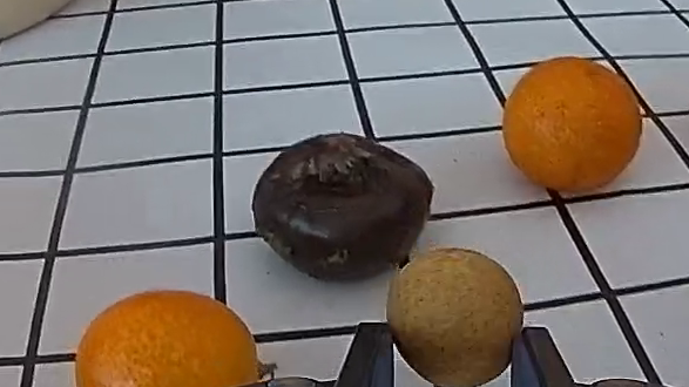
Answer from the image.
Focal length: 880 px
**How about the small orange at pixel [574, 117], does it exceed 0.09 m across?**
nope

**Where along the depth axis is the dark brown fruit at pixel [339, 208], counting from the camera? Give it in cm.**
20.5 cm

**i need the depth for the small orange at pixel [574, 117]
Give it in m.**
0.238 m

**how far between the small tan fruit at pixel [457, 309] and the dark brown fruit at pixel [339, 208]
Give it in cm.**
6.4 cm

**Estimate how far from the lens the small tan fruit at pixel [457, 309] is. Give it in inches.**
5.9 in

